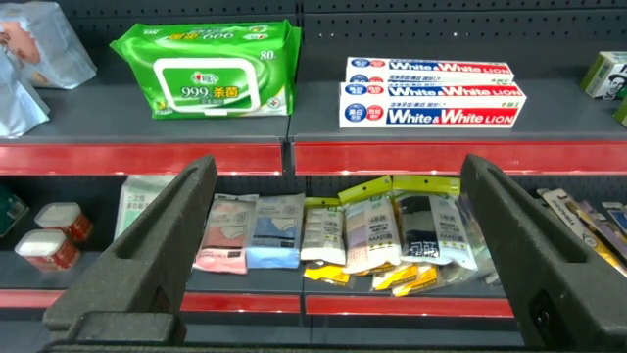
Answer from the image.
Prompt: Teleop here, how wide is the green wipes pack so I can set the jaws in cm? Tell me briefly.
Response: The green wipes pack: about 10.7 centimetres.

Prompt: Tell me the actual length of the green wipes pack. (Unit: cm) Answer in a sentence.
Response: My estimate is 18.6 centimetres.

